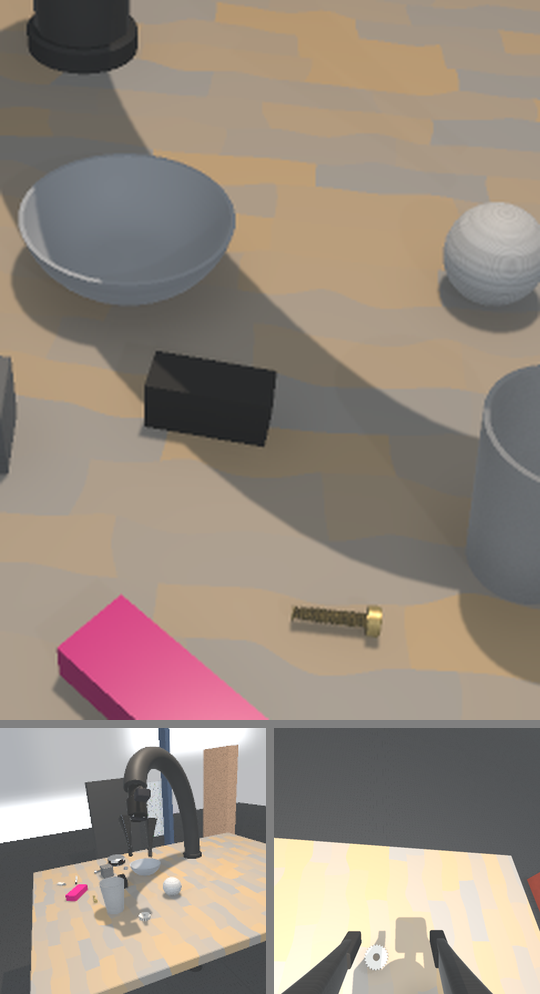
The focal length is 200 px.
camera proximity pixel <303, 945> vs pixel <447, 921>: Pixel <303, 945>.
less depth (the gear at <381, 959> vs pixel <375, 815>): The gear at <381, 959>.
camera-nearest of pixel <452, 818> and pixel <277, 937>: Pixel <277, 937>.
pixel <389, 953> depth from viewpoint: 33 cm.
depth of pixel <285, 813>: 122 cm.
